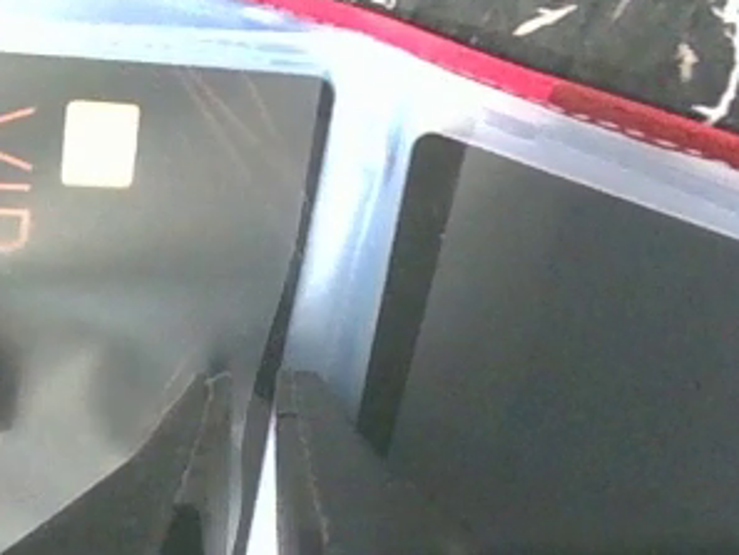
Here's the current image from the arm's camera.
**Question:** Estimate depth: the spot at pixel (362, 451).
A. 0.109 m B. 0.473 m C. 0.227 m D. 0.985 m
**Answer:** A

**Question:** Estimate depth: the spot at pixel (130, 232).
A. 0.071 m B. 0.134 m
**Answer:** B

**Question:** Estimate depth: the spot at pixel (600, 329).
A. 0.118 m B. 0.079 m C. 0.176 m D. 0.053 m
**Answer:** A

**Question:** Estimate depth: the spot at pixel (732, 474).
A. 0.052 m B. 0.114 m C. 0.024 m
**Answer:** B

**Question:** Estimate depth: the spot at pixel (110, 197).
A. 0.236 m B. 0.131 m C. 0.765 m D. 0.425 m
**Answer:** B

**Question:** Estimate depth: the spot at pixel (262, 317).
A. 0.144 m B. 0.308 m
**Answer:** A

